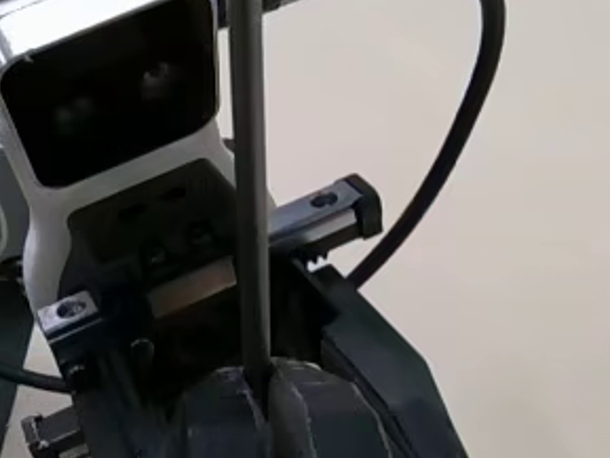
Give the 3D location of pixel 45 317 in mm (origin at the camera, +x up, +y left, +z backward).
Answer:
(-18, 51, -157)

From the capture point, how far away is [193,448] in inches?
2.79

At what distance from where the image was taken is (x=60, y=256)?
6.42 inches

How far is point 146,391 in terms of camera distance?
0.155m

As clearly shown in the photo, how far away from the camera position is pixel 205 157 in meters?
0.167

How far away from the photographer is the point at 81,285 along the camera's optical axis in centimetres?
16.4

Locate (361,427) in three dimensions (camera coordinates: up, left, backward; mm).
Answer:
(-18, -5, -74)

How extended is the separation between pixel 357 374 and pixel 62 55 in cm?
7.0

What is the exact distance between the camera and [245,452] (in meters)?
0.071

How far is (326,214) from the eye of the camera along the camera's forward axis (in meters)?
0.174

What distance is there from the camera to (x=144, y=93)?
147mm

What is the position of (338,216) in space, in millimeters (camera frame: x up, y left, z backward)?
(2, -6, -175)

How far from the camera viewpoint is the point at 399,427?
0.379ft
